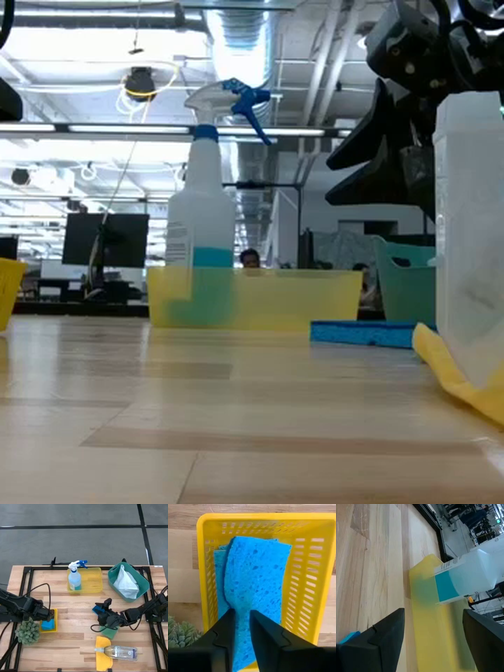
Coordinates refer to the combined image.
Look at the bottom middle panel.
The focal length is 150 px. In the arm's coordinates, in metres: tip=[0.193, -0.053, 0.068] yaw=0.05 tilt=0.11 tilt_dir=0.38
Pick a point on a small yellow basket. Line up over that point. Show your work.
Small yellow basket: at (267, 518)
Going straight down, the gripper lands at: (231, 584)
Offset right in the image ≈ 0.020 m
Offset up in the image ≈ 0.068 m
Image right, in the arm's axes = (cos(yaw), sin(yaw)) = (cos(0.05), sin(0.05)) = (0.999, 0.050)
Image up, in the arm's axes = (-sin(yaw), cos(yaw)) = (-0.050, 0.999)
Move = offset right × image right + offset up × image up = 0.020 × (0.999, 0.050) + 0.068 × (-0.050, 0.999) = (0.017, 0.069) m
New position = tip + move = (0.193, -0.053) + (0.017, 0.069) = (0.210, 0.016) m
Length of the move = √(0.017² + 0.069²) = 0.071 m
Lined up before moving (within 0.02 m)? 0.071 ≥ 0.02, so no
